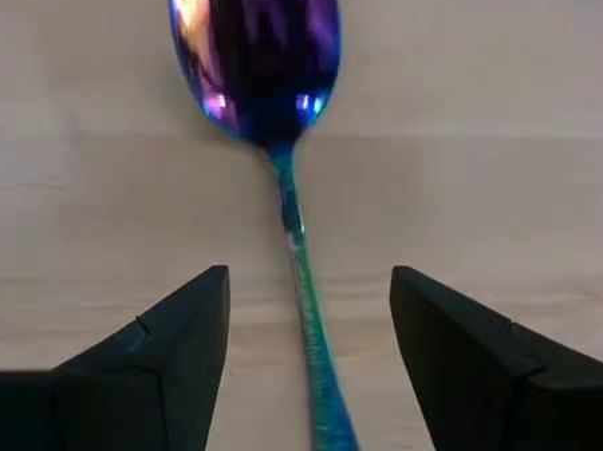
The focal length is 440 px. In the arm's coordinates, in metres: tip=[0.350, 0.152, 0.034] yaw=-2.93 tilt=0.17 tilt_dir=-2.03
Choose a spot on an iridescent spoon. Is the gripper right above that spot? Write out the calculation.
Iridescent spoon: pixel (253, 15)
Going straight down, the gripper lands at: (297, 249)
Error right in the picture ≈ -0.014 m
Error up in the picture ≈ 0.066 m
Picture right, in the arm's axes = (cos(yaw), sin(yaw)) = (cos(-2.93), sin(-2.93)) = (-0.978, -0.210)
Picture up, in the arm's axes = (-sin(yaw), cos(yaw)) = (0.210, -0.978)
Move = error right × picture right + error up × picture up = -0.014 × (-0.978, -0.210) + 0.066 × (0.210, -0.978) = (0.028, -0.062) m
New position = tip + move = (0.350, 0.152) + (0.028, -0.062) = (0.378, 0.090) m
Distance to move = √(0.028² + (-0.062)²) = 0.068 m
Lined up (within 0.02 m)? 0.068 ≥ 0.02, so no
